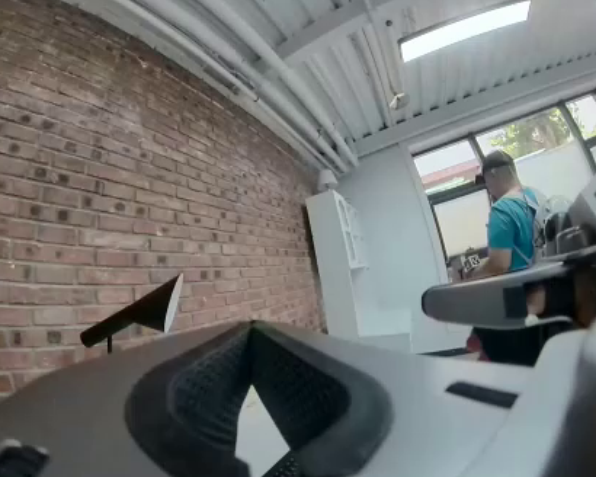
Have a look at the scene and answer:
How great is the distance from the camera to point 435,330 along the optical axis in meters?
2.327

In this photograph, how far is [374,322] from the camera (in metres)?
2.546

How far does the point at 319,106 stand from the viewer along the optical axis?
1621 millimetres

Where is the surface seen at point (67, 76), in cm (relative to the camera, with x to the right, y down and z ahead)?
(-80.0, -58.6, 38.9)

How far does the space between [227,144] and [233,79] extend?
17.54 inches

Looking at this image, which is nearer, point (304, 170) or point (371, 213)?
point (304, 170)

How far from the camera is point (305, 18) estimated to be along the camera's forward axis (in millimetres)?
1143

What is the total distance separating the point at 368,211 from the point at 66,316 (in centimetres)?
287.1

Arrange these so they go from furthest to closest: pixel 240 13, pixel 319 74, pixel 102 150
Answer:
1. pixel 319 74
2. pixel 240 13
3. pixel 102 150

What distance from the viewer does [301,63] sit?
1.516 m

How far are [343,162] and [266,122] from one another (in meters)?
1.258

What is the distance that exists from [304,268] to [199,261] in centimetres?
98.6

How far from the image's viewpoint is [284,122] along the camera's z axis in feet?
5.515

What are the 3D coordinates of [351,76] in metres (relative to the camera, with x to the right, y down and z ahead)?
(0.564, -1.497, 1.785)

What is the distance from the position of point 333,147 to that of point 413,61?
1.204 meters

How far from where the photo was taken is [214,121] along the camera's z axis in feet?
3.681

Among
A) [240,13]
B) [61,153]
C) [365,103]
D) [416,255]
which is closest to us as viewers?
[61,153]

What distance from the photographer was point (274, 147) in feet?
5.710

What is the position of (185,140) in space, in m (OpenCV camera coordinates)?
(-0.527, -0.473, 0.894)

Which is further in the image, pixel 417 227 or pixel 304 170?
pixel 417 227

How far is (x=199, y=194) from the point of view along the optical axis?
0.924 metres

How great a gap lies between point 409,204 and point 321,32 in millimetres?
2096

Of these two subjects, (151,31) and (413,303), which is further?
(413,303)
